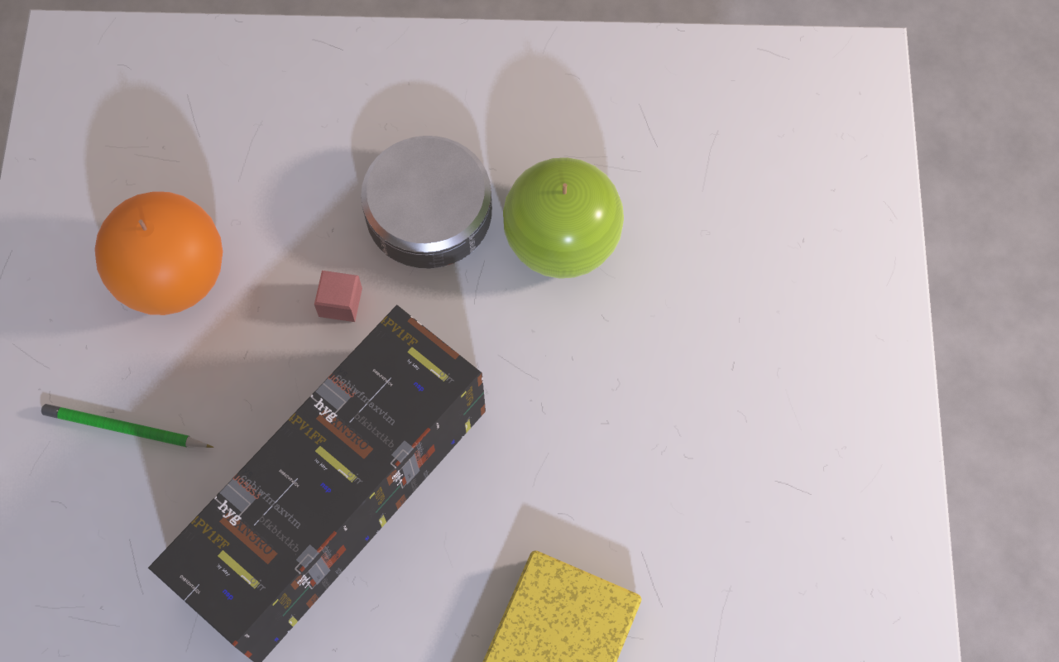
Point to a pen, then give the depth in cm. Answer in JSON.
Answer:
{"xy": [122, 426], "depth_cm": 88.4}

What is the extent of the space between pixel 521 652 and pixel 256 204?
352mm

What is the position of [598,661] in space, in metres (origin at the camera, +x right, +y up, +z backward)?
(0.040, -0.192, -0.814)

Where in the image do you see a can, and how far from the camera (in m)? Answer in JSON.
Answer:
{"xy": [427, 202], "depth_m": 0.910}

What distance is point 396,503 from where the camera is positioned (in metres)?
0.859

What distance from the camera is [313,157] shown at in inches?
37.86

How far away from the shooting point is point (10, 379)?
0.903 m

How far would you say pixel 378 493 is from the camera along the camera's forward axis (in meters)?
0.809

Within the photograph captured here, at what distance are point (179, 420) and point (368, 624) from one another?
0.590 ft

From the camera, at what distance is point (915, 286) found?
92.7cm

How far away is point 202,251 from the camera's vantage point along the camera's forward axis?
0.874m

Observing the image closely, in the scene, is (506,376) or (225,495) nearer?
(225,495)

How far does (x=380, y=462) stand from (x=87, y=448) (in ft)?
0.690

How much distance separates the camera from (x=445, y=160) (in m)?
0.921

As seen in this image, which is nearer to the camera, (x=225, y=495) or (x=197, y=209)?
(x=225, y=495)

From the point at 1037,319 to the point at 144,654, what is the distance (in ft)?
4.075

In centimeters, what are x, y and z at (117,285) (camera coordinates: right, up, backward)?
(-25.6, 2.8, -86.9)

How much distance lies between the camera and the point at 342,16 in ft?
3.291
